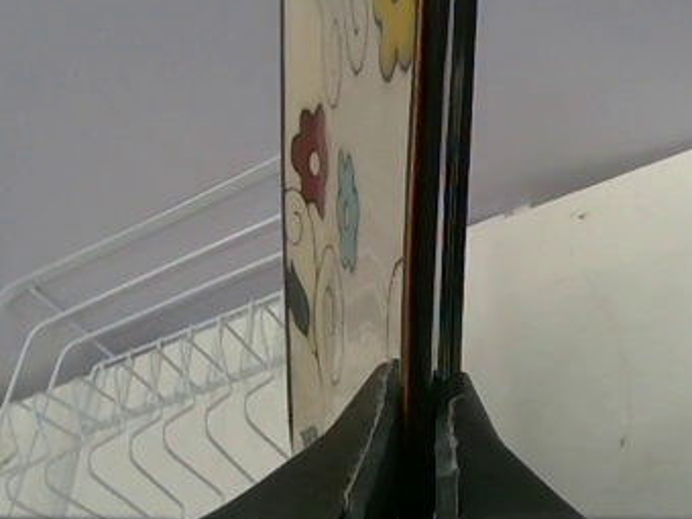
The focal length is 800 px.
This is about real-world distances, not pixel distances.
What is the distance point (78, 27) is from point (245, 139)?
0.11 metres

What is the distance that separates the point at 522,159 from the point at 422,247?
0.41 metres

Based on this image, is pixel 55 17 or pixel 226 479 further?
pixel 226 479

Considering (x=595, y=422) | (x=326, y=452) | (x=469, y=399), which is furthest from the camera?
(x=595, y=422)

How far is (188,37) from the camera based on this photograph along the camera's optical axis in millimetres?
467

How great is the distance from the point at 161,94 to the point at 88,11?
0.205 feet

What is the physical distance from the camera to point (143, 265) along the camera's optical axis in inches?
23.97

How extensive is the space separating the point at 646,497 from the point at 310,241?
0.24 m

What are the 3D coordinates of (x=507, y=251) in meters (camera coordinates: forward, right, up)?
(0.512, 0.106, 0.005)

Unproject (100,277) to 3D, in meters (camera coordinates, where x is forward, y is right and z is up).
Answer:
(0.623, -0.180, -0.015)

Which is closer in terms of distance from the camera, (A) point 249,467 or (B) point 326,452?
(B) point 326,452

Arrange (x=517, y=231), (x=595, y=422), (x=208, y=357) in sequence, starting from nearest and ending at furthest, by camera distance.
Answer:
1. (x=595, y=422)
2. (x=517, y=231)
3. (x=208, y=357)

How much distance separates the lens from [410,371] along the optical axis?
121mm

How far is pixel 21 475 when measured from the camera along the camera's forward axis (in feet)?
2.15

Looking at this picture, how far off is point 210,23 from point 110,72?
0.233 ft

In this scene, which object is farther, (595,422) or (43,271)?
(43,271)

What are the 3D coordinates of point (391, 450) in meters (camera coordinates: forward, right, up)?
(0.114, 0.007, -0.028)

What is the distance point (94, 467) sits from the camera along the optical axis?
0.62 meters

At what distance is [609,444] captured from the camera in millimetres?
397

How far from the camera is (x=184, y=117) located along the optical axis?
51.1 centimetres

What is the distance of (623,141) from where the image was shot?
1.599ft

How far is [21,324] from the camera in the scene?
2.195ft

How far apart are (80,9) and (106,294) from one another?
0.799 feet
